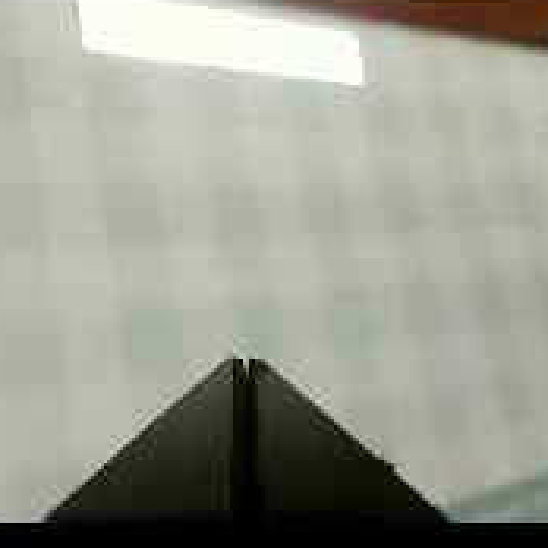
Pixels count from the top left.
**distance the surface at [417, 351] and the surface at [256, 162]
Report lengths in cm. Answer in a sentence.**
The surface at [256, 162] lies at a distance from the surface at [417, 351] of about 18.6 centimetres.

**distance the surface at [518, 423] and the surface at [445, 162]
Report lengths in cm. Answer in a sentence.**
The surface at [445, 162] lies at a distance from the surface at [518, 423] of about 22.2 centimetres.

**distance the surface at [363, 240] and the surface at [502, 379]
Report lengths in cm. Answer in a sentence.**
The surface at [502, 379] lies at a distance from the surface at [363, 240] of about 16.3 centimetres.

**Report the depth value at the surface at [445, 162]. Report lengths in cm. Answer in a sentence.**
The surface at [445, 162] has a depth from the camera of 64.3 centimetres.

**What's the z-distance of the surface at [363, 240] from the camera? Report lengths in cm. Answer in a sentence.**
The distance between the lens and the surface at [363, 240] is 57.2 centimetres.

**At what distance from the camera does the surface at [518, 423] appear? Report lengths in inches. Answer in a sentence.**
The z-distance from the camera to the surface at [518, 423] is 23.8 inches.

